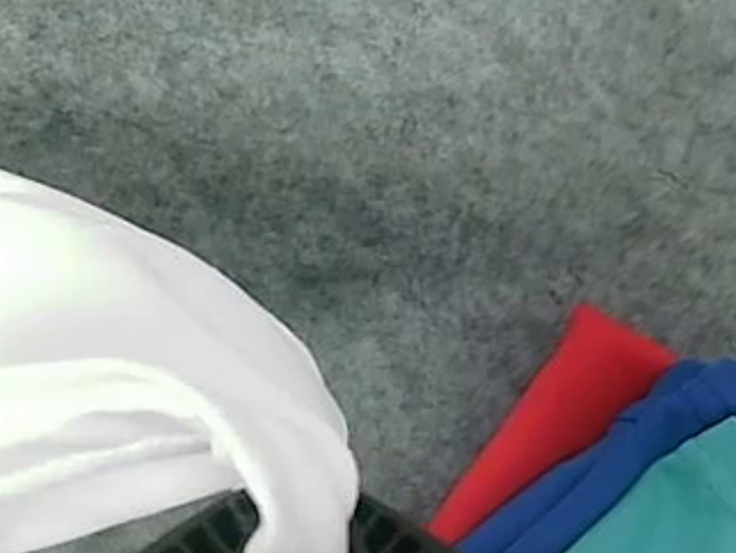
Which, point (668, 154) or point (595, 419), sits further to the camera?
point (668, 154)

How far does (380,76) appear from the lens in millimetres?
314

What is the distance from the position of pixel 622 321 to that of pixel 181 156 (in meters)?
0.147

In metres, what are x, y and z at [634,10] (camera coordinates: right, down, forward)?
(0.086, -0.085, 0.337)

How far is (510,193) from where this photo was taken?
32.3 cm

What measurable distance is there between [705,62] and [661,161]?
0.119 ft

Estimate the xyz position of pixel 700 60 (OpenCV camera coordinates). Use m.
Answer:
(0.109, -0.071, 0.342)

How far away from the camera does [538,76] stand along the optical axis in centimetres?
32.7

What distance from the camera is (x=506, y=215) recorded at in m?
0.322

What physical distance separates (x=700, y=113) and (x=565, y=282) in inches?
2.90

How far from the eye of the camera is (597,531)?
27.3 cm

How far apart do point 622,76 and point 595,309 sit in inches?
2.97

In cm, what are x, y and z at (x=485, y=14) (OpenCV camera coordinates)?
(3.6, -8.0, 32.3)

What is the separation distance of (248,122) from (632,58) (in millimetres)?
127

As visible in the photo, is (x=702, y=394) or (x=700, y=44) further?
(x=700, y=44)

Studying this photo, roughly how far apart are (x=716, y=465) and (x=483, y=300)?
0.086 m

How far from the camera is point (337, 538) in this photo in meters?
0.124

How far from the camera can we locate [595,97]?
33.2 cm

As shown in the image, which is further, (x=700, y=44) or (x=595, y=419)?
(x=700, y=44)

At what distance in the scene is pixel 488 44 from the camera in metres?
0.322

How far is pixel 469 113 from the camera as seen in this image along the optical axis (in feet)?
1.048
